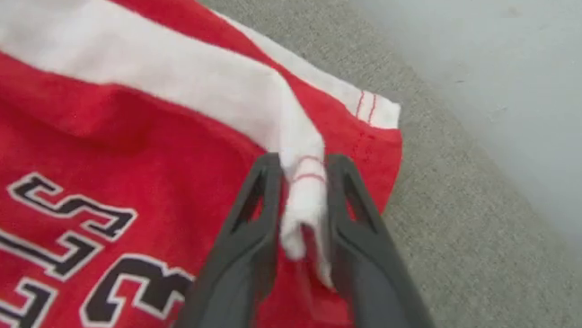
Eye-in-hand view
Question: Do you think the spot at pixel <40, 113> or the spot at pixel <489, 210> is closer to the camera?
A. the spot at pixel <489, 210> B. the spot at pixel <40, 113>
Answer: B.

Question: need distance the spot at pixel <493, 182> to the spot at pixel <465, 22>
A. 21 centimetres B. 7 centimetres C. 4 centimetres D. 12 centimetres
Answer: D.

Question: Need depth of the spot at pixel <493, 182> from the camera.
A. 59 centimetres B. 22 centimetres C. 36 centimetres D. 96 centimetres
Answer: B.

Question: Which is more close to camera, the spot at pixel <498, 119> or the spot at pixel <570, 67>?
A. the spot at pixel <498, 119> B. the spot at pixel <570, 67>
Answer: B.

Question: ok so the spot at pixel <465, 22> and the spot at pixel <436, 182>, which one is further away from the camera in this shot
A. the spot at pixel <465, 22> B. the spot at pixel <436, 182>
Answer: A.

Question: distance the spot at pixel <489, 210> and the spot at pixel <40, 113>
A. 19 centimetres B. 37 centimetres
Answer: A.

Question: Next, the distance between the spot at pixel <436, 182> and the spot at pixel <570, 67>.
A. 13 centimetres B. 21 centimetres
Answer: A.

